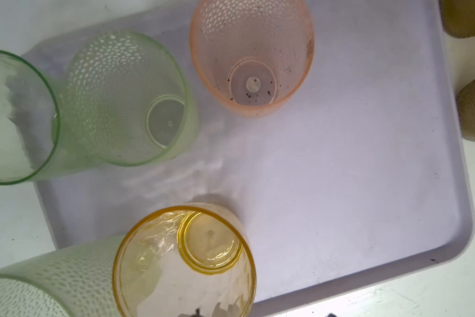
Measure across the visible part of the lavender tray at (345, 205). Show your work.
Physical size ≈ 39.0 cm
Edges: (37, 192), (456, 118)
Apparent size = √((456 − 37)² + (192 − 118)²) = 425 px
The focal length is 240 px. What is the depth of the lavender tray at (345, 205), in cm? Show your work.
Depth = focal length × physical size ÷ apparent size = 240 × 39.0 ÷ 425 = 22.0 cm
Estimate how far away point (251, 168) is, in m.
0.222
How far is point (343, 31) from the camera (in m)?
0.213
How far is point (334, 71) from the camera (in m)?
0.216
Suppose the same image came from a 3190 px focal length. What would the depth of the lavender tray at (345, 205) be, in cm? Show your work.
Depth = focal length × physical size ÷ apparent size = 3190 × 39.0 ÷ 425 = 292.7 cm
